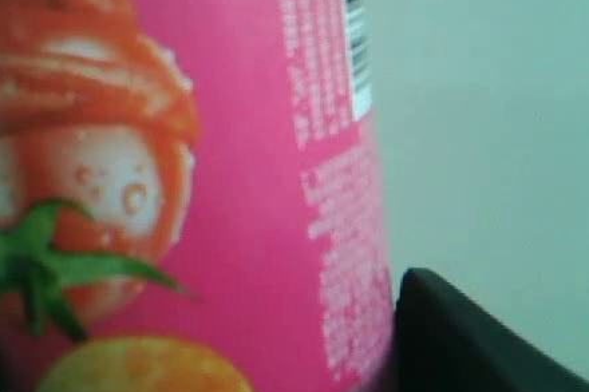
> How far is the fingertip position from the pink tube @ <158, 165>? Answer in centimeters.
It measures 5.4 cm.
